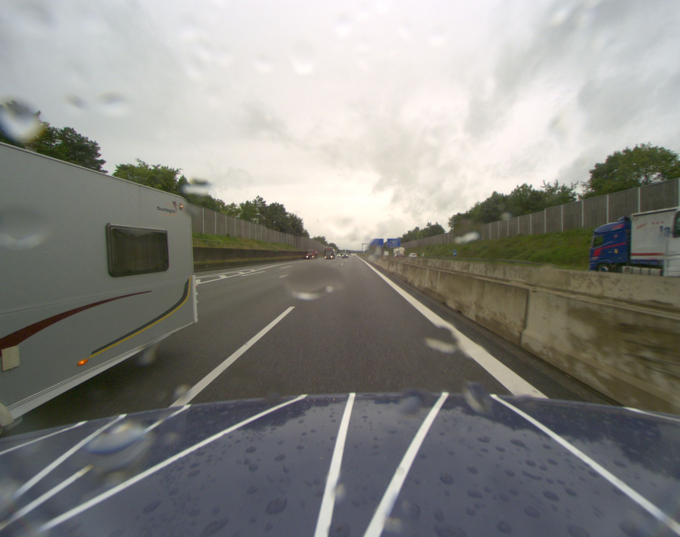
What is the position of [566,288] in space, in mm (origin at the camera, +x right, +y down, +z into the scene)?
(7134, 615, 8339)

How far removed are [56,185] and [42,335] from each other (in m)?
1.32

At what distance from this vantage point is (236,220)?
2258 inches

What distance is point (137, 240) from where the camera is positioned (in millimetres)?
3561

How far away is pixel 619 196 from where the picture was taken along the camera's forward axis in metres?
33.2

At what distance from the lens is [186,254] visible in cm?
453

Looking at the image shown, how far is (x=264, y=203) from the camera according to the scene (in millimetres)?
79503

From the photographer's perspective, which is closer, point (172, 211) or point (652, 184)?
point (172, 211)

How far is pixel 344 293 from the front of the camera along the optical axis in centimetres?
1143

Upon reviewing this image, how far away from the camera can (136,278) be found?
11.9 ft

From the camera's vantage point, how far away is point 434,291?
8.71m

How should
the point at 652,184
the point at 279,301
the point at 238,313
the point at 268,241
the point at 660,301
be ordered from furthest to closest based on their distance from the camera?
the point at 268,241 > the point at 652,184 > the point at 279,301 > the point at 238,313 > the point at 660,301

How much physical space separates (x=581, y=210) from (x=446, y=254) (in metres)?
39.2

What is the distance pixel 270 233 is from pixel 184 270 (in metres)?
78.1

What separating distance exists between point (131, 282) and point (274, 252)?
61.8 m

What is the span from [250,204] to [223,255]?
35.5 metres

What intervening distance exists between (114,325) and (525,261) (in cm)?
4206

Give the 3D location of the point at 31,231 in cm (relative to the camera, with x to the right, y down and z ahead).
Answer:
(-255, -31, 240)

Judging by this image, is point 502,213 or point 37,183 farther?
point 502,213

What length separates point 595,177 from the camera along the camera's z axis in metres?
38.6

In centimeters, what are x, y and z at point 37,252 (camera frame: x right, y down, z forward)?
(-255, -14, 245)

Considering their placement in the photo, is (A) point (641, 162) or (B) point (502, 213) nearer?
(A) point (641, 162)

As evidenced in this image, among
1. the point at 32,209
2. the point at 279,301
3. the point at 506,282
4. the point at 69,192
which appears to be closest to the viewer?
the point at 32,209
